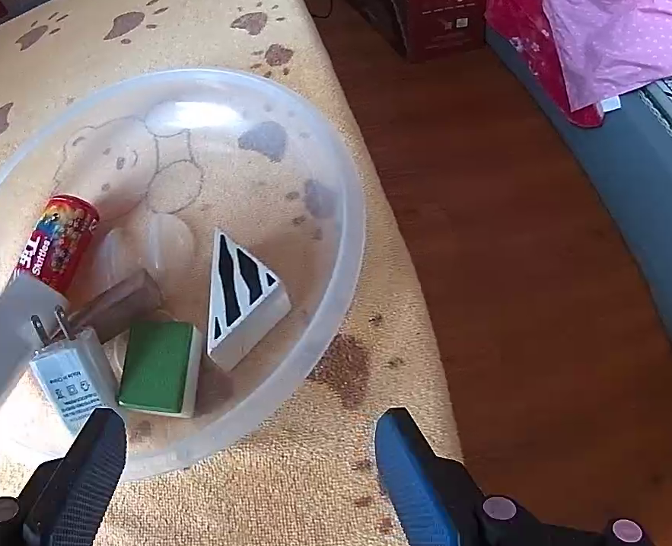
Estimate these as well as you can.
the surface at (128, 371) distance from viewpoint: 7.1 inches
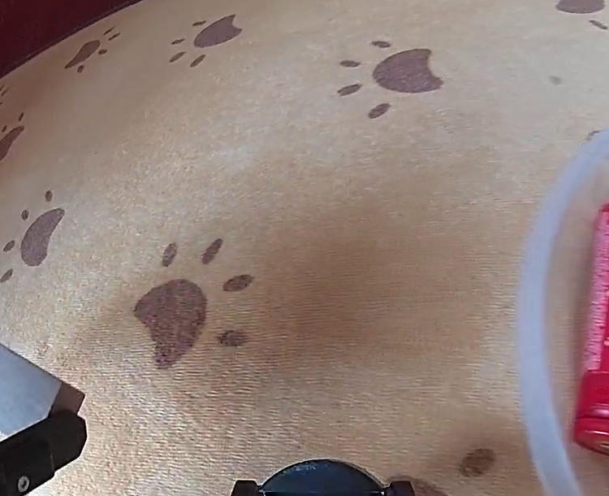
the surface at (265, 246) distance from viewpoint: 9.1 inches
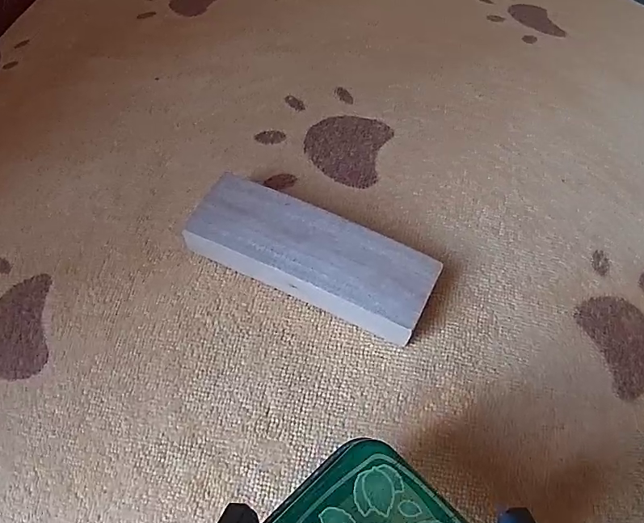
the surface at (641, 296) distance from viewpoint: 7.3 inches
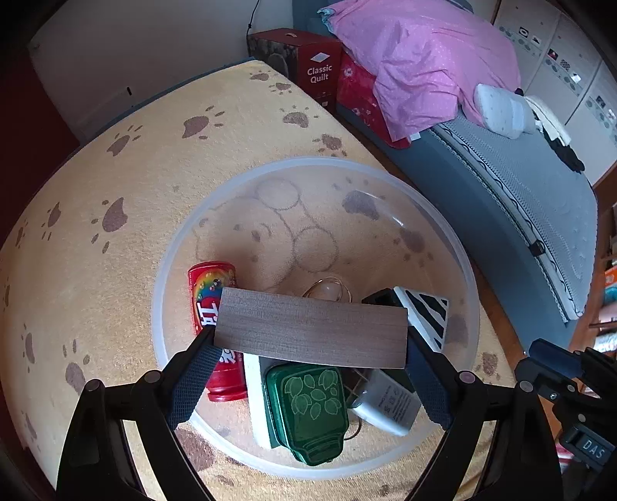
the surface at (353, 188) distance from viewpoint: 8.0 inches
